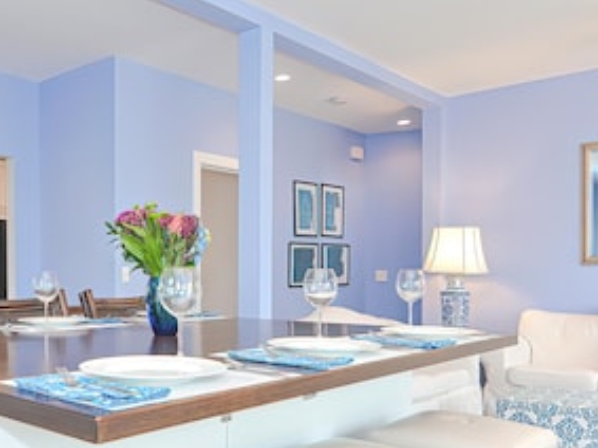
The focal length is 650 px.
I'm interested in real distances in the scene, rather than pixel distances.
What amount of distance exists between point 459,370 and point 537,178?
2.11m

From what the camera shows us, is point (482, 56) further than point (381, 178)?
No

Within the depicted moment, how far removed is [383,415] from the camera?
2108 mm

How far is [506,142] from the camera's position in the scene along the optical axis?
18.5ft

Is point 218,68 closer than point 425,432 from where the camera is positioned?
No

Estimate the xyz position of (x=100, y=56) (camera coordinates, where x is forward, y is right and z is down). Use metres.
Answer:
(4.33, -1.35, -1.14)

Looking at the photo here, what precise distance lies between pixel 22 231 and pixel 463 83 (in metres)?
3.61

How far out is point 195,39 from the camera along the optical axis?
4159mm

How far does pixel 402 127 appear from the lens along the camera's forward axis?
6.98 m

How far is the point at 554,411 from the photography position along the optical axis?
3.67m

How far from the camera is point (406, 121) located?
675 cm

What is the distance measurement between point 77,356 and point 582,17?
12.8 ft

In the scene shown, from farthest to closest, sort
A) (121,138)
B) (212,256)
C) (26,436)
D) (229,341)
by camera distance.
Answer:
(212,256)
(121,138)
(229,341)
(26,436)

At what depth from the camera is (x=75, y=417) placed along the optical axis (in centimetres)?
78

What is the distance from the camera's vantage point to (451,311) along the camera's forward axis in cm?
525

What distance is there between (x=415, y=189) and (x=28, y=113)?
3.88 m

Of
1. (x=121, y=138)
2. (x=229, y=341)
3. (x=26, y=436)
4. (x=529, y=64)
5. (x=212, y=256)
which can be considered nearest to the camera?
(x=26, y=436)

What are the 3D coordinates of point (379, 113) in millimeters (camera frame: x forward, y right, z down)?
(6379, 680, -999)

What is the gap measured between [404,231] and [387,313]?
84 centimetres

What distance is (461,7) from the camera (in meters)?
4.01

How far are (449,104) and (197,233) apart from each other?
4.39 metres

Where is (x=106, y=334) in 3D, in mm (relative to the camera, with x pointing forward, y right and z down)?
(1814, -562, 324)

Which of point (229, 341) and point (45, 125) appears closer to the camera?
point (229, 341)
